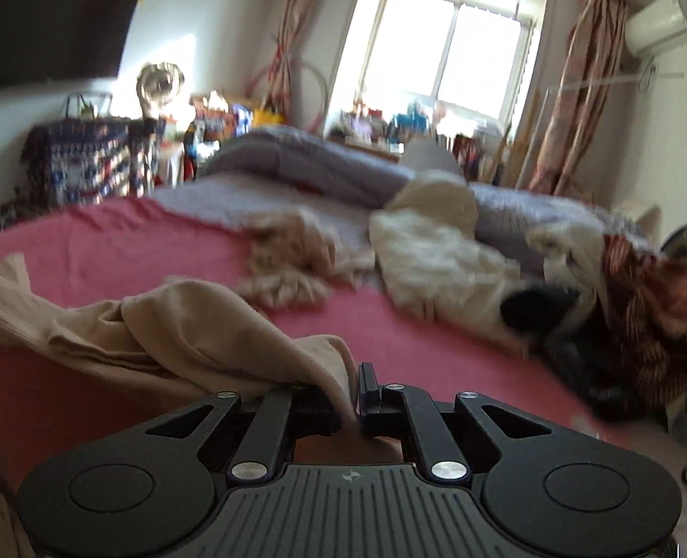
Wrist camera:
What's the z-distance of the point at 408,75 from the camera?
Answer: about 279.5 centimeters
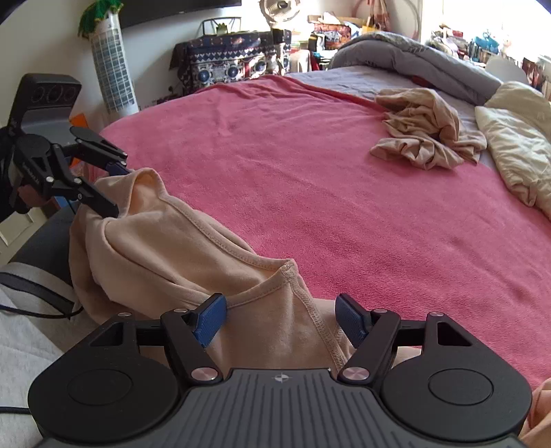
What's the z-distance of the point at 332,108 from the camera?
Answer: about 51.1 centimeters
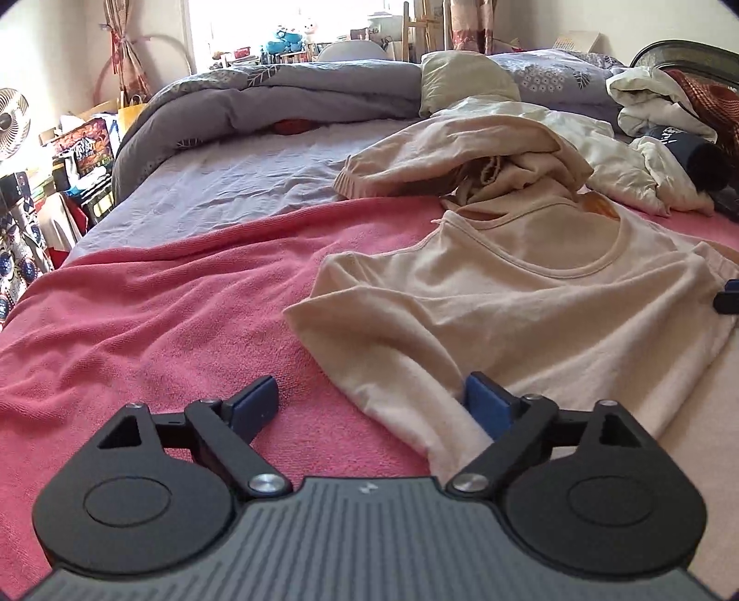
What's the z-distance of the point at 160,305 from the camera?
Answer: about 20.6 centimeters
